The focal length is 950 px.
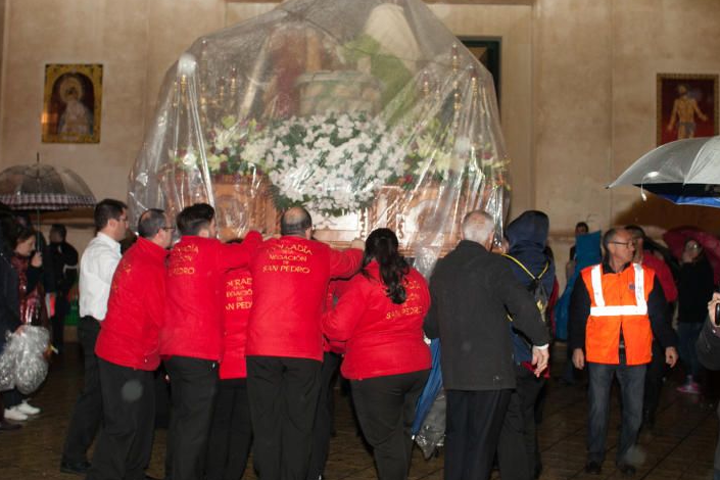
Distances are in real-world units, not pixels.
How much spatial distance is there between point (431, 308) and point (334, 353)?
4.77ft

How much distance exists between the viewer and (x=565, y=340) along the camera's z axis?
13.1 metres

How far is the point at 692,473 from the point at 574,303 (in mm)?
1515

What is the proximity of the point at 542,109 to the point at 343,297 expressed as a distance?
33.2 feet

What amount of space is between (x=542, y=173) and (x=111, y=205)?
9440mm

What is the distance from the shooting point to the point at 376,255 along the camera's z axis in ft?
18.2

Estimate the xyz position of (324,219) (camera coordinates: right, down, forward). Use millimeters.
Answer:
(-257, -151, 6814)

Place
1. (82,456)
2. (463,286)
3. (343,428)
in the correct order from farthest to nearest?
(343,428), (82,456), (463,286)

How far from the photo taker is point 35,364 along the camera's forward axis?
7.98m

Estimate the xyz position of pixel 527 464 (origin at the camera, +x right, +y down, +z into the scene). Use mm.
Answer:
(1033, 1382, 5886)

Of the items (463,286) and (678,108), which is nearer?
(463,286)

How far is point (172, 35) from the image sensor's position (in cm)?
1510

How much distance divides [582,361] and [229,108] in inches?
125

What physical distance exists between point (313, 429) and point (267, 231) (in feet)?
5.16

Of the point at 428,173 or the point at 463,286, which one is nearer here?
the point at 463,286

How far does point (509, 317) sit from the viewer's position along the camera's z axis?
577 centimetres

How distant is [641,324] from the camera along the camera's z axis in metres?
6.94

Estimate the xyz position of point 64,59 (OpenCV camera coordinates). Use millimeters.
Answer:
(-4725, -2886, 15133)

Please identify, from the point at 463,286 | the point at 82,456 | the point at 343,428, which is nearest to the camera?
the point at 463,286

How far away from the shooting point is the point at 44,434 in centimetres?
801

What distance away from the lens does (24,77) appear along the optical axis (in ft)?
49.8

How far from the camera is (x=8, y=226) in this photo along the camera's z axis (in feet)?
26.9

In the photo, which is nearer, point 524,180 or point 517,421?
point 517,421
